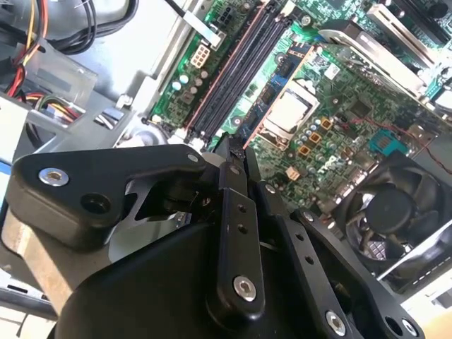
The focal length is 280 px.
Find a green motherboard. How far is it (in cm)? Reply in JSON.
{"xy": [347, 135], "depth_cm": 31.4}
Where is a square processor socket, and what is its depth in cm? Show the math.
Position in the image: (297, 104)
Endpoints: (268, 141), (307, 90)
Size in pixels = sqrt((307 - 268)^2 + (141 - 90)^2) = 64 px
Actual size: about 6.6 cm
Depth = focal length * actual size / size in pixels = 280 * 6.6 / 64 = 28.9 cm
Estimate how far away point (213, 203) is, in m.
0.101
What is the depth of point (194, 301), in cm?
6.3
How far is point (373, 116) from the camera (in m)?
0.306
